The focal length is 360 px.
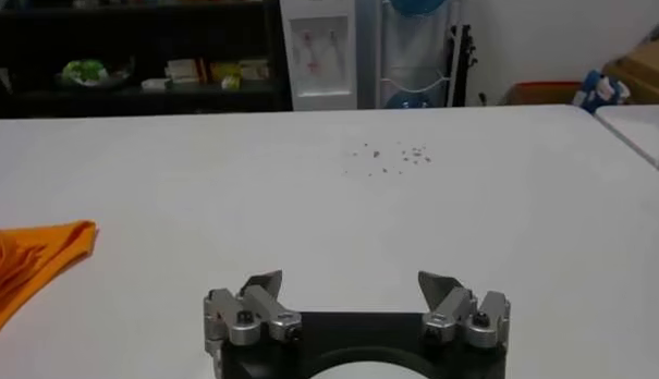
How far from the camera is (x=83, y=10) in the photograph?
162.2 cm

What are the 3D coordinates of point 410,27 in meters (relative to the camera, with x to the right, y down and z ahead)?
(0.405, -0.812, 1.790)

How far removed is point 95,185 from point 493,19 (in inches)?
74.07

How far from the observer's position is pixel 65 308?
31.3 cm

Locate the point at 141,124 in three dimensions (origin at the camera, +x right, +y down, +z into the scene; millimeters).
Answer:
(-333, -114, 634)

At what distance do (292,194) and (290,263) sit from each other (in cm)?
11.1

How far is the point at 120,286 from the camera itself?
330 millimetres

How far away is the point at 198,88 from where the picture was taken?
179.4 cm

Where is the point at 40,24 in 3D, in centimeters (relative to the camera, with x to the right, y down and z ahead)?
(-150.9, -86.2, 188.4)

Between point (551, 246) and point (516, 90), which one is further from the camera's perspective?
point (516, 90)

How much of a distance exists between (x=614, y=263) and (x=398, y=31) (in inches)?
68.09

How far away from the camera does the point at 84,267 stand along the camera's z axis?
0.353m

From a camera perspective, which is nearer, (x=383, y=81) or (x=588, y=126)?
(x=588, y=126)

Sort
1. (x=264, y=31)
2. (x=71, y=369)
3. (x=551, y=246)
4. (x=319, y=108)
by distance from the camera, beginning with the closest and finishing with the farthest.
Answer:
(x=71, y=369), (x=551, y=246), (x=319, y=108), (x=264, y=31)

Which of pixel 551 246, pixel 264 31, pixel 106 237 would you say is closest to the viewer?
pixel 551 246

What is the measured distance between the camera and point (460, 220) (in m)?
0.373

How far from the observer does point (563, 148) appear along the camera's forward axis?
1.558 ft

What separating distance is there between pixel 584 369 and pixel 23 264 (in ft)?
1.619

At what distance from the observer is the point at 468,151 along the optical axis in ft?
1.590

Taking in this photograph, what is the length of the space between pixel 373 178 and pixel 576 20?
74.30 inches

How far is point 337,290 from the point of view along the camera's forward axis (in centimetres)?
31.0

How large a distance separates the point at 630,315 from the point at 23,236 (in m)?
0.585

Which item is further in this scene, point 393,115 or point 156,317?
point 393,115
